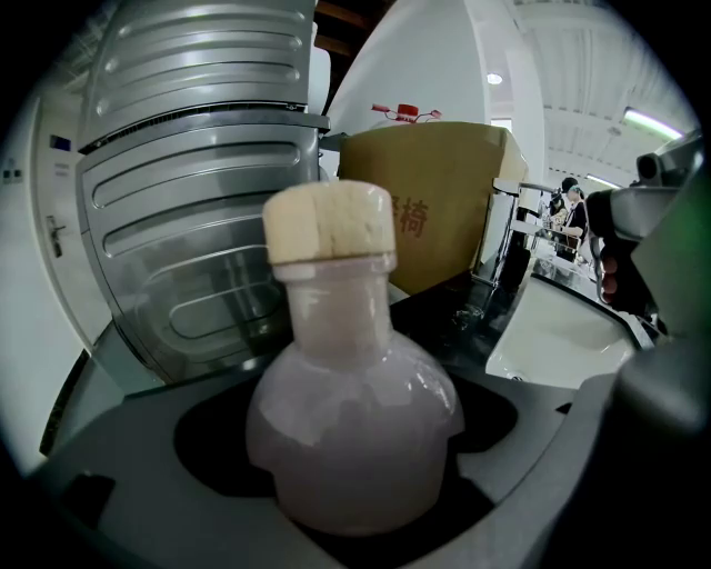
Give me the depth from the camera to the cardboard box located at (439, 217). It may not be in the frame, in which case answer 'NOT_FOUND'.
333 millimetres
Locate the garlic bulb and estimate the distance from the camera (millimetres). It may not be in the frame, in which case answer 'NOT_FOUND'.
NOT_FOUND
